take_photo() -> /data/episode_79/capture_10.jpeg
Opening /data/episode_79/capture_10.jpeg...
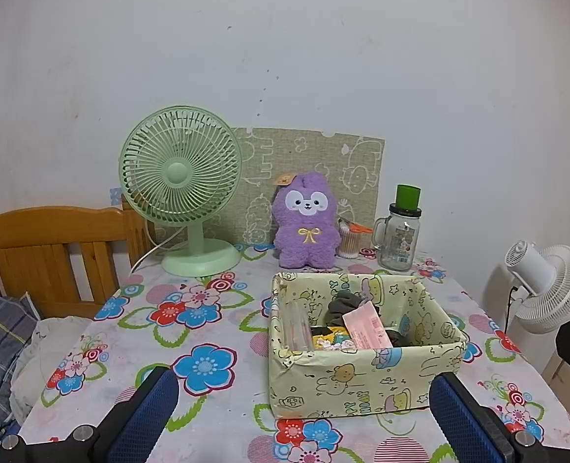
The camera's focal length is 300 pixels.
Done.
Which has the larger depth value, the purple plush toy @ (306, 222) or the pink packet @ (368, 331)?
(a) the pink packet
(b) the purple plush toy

b

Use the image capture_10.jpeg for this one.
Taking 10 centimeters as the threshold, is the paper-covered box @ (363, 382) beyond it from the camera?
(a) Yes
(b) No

a

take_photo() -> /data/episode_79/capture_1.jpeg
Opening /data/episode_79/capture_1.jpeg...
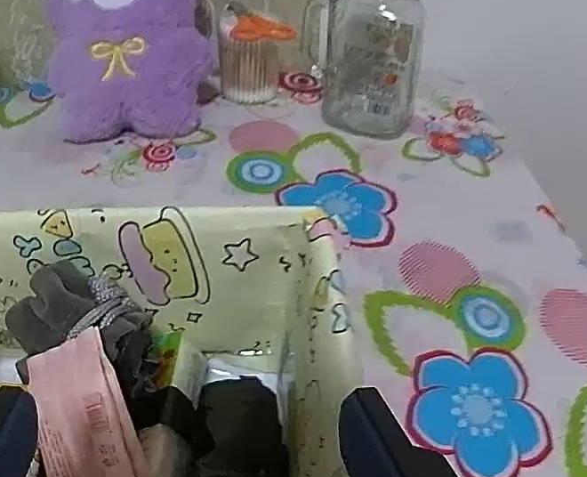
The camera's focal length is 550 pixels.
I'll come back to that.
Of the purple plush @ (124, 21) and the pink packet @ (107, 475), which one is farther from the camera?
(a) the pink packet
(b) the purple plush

b

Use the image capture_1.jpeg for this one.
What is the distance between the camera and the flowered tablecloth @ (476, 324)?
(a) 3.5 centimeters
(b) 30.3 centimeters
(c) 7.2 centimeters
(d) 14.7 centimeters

b

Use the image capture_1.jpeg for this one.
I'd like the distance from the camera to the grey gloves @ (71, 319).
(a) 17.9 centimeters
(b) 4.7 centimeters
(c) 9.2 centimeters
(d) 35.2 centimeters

a

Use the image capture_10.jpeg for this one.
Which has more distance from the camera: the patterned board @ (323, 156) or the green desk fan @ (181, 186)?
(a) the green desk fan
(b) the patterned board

b

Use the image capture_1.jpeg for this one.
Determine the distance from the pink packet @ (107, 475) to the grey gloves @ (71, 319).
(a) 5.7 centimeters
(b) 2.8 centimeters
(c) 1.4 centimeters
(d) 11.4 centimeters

a

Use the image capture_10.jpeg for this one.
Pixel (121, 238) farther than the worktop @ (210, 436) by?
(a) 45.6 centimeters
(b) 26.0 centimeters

a

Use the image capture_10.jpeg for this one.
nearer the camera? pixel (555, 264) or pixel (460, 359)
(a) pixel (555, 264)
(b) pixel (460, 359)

b

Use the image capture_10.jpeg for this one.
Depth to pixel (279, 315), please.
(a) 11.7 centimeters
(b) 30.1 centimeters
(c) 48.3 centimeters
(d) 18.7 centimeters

b

